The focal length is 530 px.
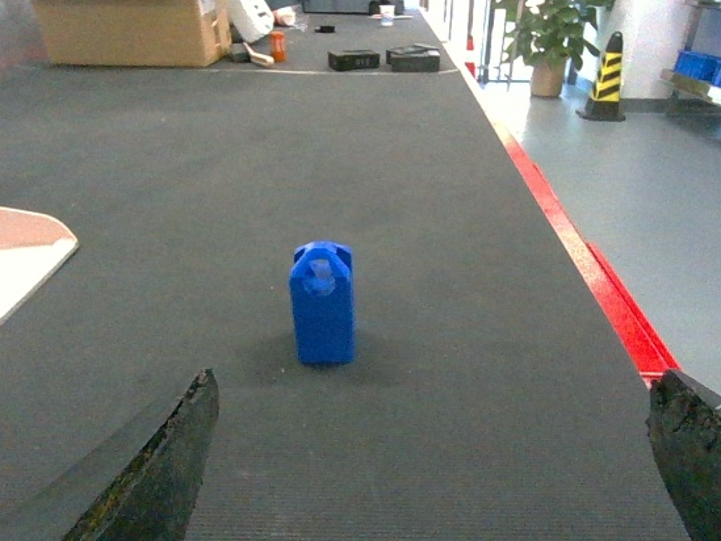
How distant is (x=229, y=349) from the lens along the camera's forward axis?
0.433 meters

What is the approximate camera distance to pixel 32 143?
0.919 m

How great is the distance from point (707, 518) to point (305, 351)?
0.343 metres

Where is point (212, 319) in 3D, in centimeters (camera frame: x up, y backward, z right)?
(-4.4, -46.8, -13.0)

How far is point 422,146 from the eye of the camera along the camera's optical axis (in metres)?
0.897

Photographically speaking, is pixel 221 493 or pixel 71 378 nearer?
pixel 221 493

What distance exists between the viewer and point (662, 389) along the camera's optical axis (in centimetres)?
9.8

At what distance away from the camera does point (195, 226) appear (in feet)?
2.084

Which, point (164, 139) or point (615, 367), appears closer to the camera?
point (615, 367)

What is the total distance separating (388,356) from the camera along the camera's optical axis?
1.380 ft

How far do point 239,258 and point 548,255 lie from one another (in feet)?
1.095

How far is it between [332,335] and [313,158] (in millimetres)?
507

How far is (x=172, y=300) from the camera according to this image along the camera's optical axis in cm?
49.7

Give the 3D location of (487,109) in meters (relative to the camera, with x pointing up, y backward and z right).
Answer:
(0.335, -1.079, 0.265)

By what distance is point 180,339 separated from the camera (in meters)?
0.445

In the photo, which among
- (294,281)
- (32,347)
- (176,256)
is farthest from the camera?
(176,256)

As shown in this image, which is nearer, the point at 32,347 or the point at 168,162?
the point at 32,347

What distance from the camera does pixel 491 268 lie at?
1.785 feet

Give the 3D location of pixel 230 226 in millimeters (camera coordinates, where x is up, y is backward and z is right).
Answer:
(53, -634, -155)

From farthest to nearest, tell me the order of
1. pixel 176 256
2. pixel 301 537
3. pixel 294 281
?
1. pixel 176 256
2. pixel 294 281
3. pixel 301 537

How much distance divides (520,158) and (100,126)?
30.40 inches

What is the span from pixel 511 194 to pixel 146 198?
0.493 metres

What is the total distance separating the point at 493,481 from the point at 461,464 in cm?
2.2
